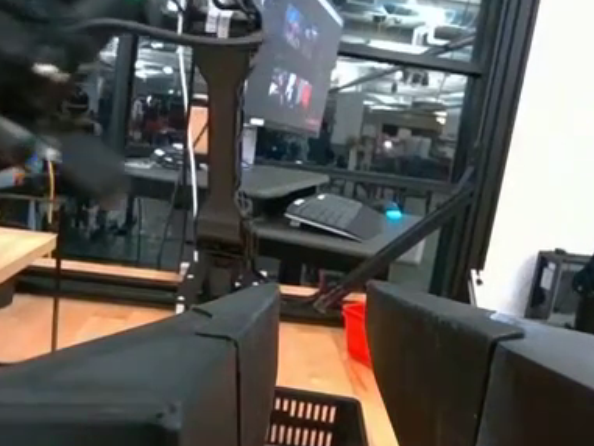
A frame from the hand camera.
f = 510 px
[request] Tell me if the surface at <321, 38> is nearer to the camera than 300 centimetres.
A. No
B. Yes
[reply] B
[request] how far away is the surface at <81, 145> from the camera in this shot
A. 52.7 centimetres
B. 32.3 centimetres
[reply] B
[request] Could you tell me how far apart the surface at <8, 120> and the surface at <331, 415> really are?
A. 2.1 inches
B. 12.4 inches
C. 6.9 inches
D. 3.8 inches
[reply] B
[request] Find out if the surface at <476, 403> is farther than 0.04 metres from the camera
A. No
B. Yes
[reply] B
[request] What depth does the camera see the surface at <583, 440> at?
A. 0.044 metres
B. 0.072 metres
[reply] A
